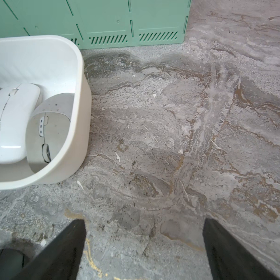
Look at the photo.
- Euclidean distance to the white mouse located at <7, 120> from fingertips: 211 mm
